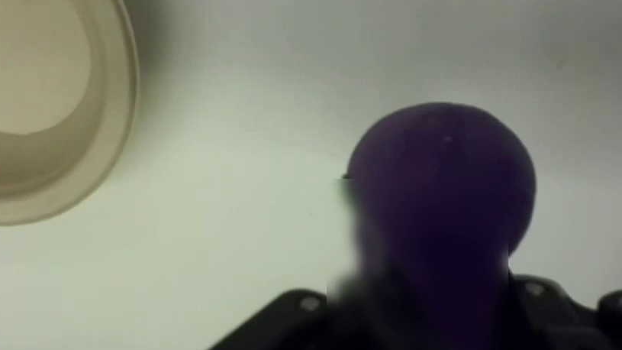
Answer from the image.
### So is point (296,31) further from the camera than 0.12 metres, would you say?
yes

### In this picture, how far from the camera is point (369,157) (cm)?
16.2 centimetres

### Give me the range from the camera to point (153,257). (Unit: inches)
12.3 inches

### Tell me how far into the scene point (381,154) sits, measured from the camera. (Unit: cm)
15.9 centimetres

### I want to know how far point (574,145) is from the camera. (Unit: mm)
271 millimetres

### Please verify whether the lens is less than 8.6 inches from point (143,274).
no

